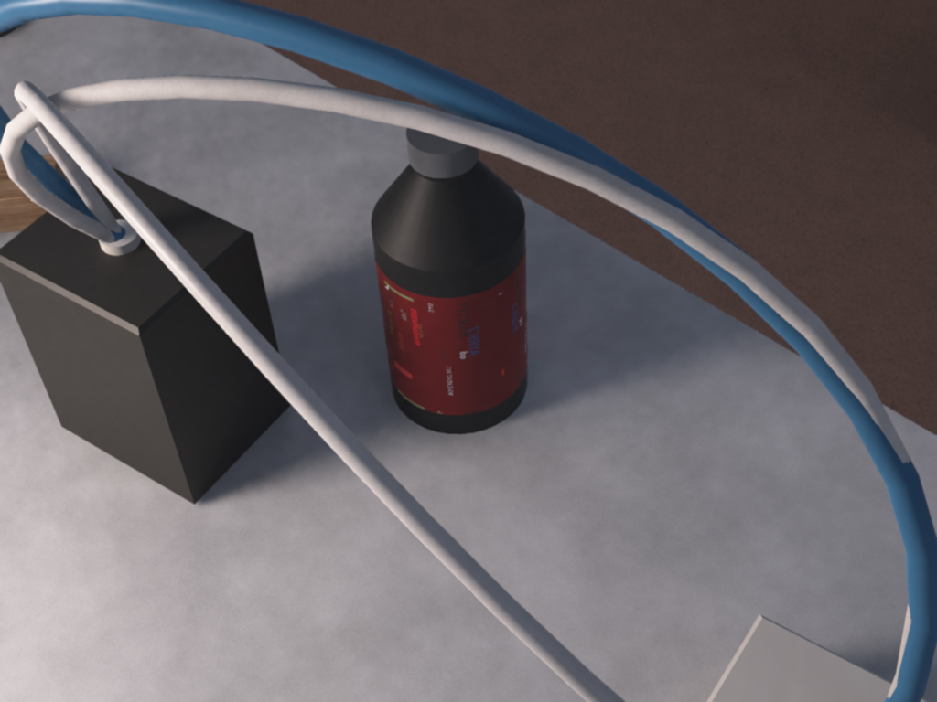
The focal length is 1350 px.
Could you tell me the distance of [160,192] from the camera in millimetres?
609

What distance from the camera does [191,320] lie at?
578 mm

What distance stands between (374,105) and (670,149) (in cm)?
140.0

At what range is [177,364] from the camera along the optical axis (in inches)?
22.94

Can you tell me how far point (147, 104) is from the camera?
85.2cm

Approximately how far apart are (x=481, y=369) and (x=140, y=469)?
17.2 centimetres

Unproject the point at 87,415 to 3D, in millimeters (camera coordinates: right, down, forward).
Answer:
(-181, 31, 644)

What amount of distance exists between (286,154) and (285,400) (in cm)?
20.2

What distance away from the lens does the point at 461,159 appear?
563mm

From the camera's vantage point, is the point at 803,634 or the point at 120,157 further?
the point at 120,157

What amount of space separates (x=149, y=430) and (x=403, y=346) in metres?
0.12

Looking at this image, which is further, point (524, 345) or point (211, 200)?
point (211, 200)

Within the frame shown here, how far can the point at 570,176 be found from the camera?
390 mm

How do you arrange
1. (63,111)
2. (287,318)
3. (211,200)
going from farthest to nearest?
1. (211,200)
2. (287,318)
3. (63,111)

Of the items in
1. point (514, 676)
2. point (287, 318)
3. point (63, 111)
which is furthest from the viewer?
point (287, 318)

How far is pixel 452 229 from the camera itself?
576 millimetres

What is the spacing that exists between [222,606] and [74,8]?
285 mm

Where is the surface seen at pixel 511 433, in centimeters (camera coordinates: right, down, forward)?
(2.1, 4.1, 66.2)

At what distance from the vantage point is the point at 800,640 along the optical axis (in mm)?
533

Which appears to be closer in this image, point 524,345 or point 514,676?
point 514,676

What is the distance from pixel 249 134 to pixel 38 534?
0.981ft

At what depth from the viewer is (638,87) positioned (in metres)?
1.84

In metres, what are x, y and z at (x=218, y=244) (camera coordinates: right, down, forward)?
(-0.108, -0.046, 0.584)
